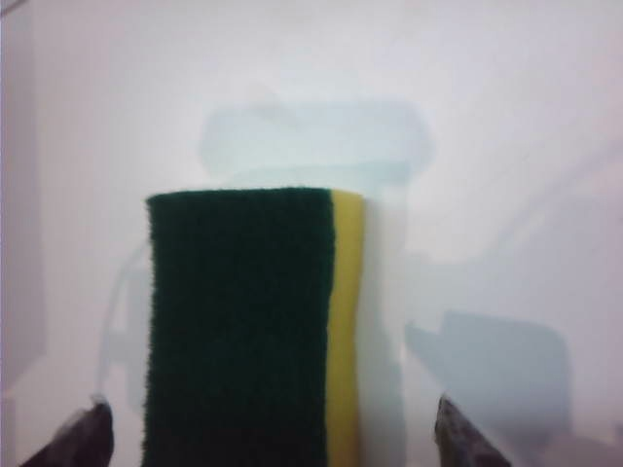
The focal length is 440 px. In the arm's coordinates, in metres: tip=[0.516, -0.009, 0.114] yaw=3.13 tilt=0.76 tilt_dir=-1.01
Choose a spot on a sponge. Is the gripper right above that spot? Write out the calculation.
Sponge: at (243, 326)
Going straight down, the gripper lands at: (381, 351)
Gap right in the picture ≈ -0.037 m
Gap up in the picture ≈ 0.009 m
Picture right, in the arm's axes = (cos(yaw), sin(yaw)) = (cos(3.13), sin(3.13)) = (-1.000, 0.012)
Picture up, in the arm's axes = (-sin(yaw), cos(yaw)) = (-0.012, -1.000)
Move = gap right · picture right + gap up · picture up = -0.037 · (-1.000, 0.012) + 0.009 · (-0.012, -1.000) = (0.037, -0.009) m
New position = tip + move = (0.516, -0.009) + (0.037, -0.009) = (0.553, -0.018) m
Length of the move = √(0.037² + (-0.009)²) = 0.038 m
Lined up (within 0.02 m)? 0.038 ≥ 0.02, so no
